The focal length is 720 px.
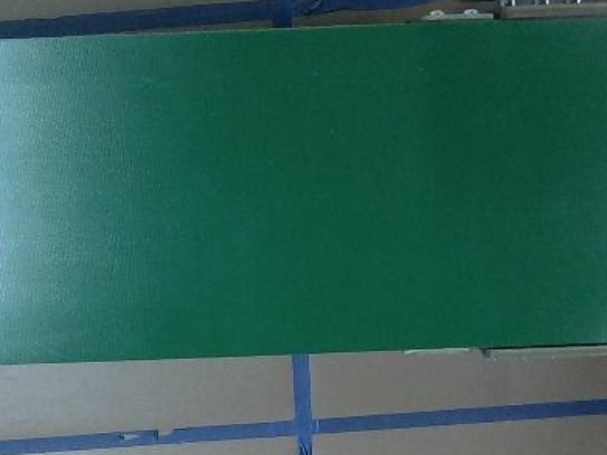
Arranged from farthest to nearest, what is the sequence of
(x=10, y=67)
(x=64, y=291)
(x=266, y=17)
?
(x=266, y=17), (x=64, y=291), (x=10, y=67)

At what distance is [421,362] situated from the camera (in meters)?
0.423

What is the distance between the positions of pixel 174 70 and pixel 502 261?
6.70 inches

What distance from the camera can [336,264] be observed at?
1.093ft

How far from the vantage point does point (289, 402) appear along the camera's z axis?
423 millimetres

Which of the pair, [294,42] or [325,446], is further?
[325,446]

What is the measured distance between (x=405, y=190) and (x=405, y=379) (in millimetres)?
144

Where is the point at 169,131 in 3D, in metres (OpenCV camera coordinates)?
(-0.059, -0.042, 0.316)

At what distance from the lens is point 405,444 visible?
43.4cm

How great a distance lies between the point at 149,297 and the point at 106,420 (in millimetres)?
129

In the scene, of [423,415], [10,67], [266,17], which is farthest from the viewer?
[423,415]

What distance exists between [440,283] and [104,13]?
0.216m

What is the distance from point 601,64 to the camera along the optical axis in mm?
322

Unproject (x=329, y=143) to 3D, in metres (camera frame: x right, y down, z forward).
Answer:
(0.011, -0.037, 0.322)

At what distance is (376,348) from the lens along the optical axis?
13.45 inches

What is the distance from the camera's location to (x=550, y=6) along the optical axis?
0.316 m

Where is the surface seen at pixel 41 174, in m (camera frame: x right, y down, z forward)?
(-0.117, -0.024, 0.316)

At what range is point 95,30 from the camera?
0.372m

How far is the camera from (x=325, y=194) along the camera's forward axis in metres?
0.326

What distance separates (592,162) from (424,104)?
0.080 metres

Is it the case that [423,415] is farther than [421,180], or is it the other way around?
[423,415]

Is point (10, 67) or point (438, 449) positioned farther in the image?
point (438, 449)

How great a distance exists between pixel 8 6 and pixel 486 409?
0.347 metres
